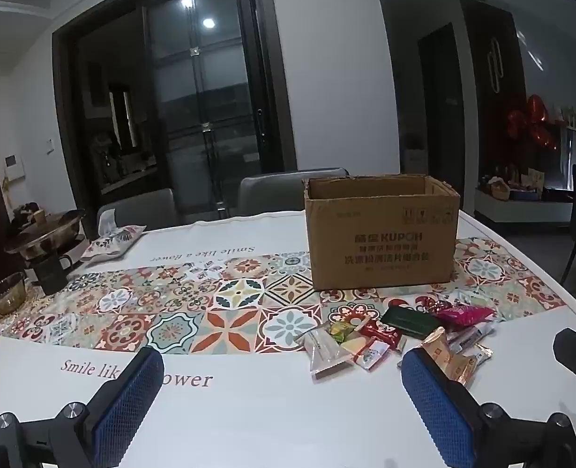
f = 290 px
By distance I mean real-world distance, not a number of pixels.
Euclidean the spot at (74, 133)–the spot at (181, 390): 210.3 centimetres
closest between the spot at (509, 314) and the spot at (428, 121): the spot at (509, 314)
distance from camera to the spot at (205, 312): 43.0 centimetres
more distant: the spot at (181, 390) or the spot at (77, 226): the spot at (77, 226)
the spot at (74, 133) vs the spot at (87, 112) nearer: the spot at (74, 133)
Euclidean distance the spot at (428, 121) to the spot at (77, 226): 379.3 centimetres
